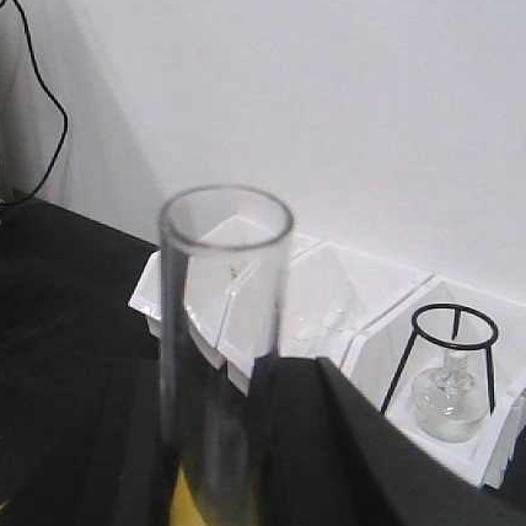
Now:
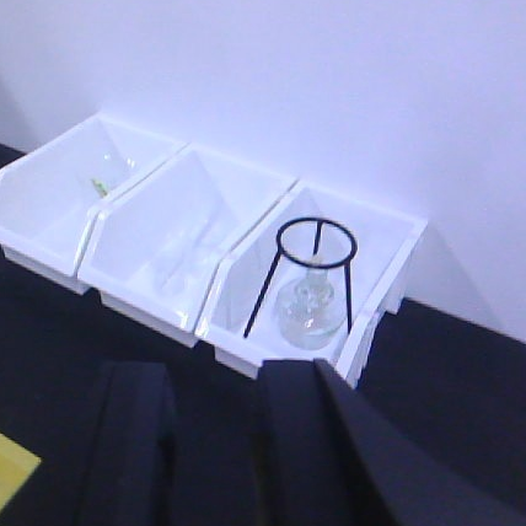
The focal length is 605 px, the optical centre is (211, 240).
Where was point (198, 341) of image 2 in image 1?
hidden
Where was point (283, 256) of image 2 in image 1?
[419, 336]
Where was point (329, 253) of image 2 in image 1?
[470, 337]
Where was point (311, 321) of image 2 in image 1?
[450, 409]
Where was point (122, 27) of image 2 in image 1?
[269, 135]
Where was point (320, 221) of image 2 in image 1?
[458, 309]
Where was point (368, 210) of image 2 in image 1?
[509, 304]
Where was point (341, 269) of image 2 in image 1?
[482, 355]
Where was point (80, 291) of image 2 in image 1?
[216, 365]
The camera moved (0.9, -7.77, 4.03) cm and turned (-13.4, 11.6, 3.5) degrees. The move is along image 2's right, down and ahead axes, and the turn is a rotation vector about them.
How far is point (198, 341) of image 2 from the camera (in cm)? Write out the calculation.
Match in image 1: hidden, so can't triangulate
Depth by eye: about 67.5 cm
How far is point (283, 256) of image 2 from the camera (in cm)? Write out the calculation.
Match in image 1: (419, 336)
Lens distortion: small
Without the rotation = (419, 336) rotated by (13.4, -11.6, -3.5) degrees = (289, 184)
Disparity in y = 184 - 256 = -72 px
Pixels from centre = 184 - 240 = -56 px
Depth = (focal length * move down - pixels from centre * move ahead) / disparity = (605 * (-7.77) - (-56) * 4.03) / (-72) = (-4700.85 - (-225.68)) / (-72) = -4475.17 / (-72) = 62.2 cm
